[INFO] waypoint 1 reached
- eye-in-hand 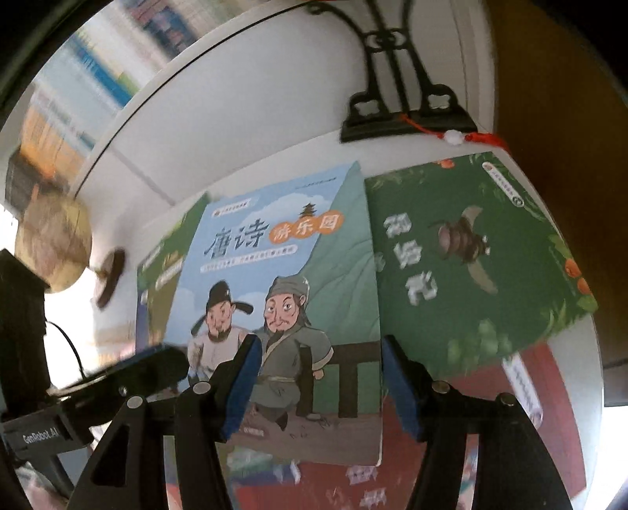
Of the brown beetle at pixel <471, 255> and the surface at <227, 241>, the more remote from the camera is the surface at <227, 241>.
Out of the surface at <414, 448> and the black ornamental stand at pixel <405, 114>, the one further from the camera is the black ornamental stand at pixel <405, 114>.
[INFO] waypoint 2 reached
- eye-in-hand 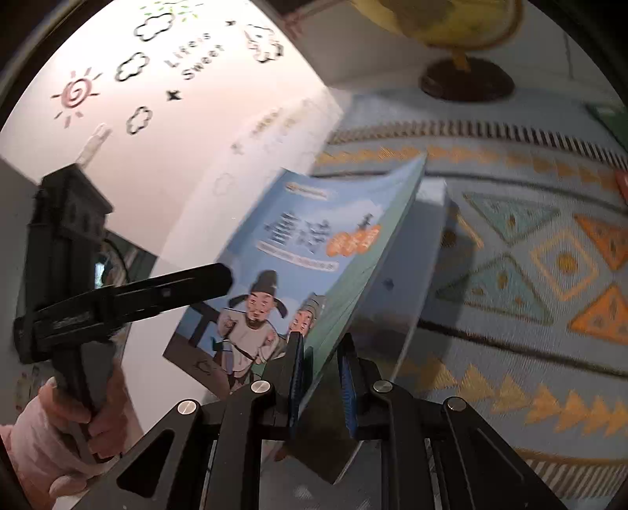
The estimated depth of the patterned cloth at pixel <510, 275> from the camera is 12.0 cm.
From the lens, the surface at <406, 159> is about 20.2 cm away.
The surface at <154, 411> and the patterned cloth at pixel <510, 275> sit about 45.9 cm from each other.
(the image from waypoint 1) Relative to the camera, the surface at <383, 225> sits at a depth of 16.8 cm.
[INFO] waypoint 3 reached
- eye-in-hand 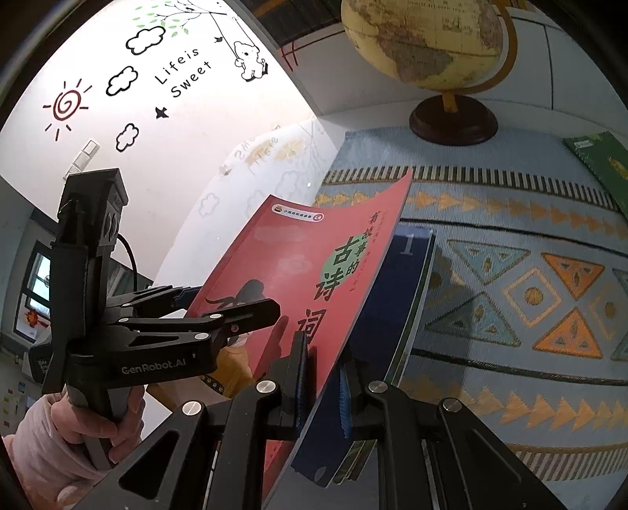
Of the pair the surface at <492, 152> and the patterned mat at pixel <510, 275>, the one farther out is the surface at <492, 152>.
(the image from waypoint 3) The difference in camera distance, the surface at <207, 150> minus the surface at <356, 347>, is 111.7 cm.
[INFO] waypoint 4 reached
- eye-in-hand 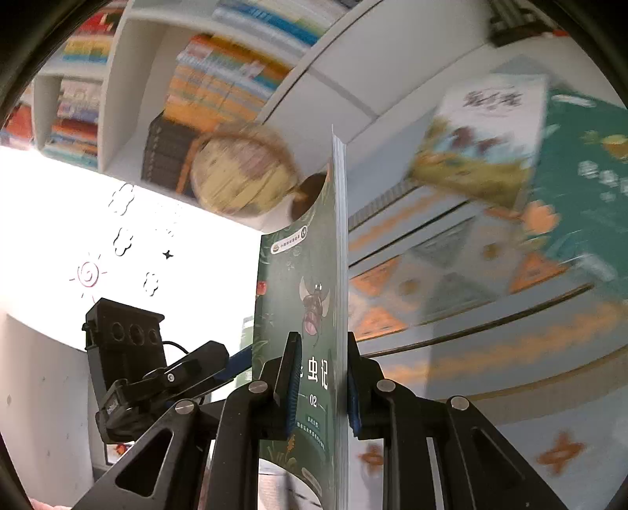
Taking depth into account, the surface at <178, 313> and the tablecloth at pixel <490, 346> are 175.7 cm apart.
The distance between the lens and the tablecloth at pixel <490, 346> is 16.1 cm.
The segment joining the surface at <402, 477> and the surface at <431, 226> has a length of 25.6 cm.
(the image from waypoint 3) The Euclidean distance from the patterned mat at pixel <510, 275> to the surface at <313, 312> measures 17.3 cm.
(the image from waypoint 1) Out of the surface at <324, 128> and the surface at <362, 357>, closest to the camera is the surface at <362, 357>.
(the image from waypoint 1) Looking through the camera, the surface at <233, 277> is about 17.5 cm away.
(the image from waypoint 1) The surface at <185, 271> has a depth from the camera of 20.0 cm.
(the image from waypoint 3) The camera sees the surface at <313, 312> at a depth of 14.9 cm.
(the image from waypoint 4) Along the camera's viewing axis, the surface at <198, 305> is 160.1 cm out.
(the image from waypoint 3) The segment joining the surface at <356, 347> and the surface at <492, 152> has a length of 28.6 cm.
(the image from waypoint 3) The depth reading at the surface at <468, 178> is 21.7 cm.
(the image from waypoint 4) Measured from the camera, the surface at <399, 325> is 24.8 cm away.
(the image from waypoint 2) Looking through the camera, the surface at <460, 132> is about 17.9 cm away.
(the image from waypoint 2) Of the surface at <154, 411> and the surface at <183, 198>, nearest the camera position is the surface at <154, 411>.
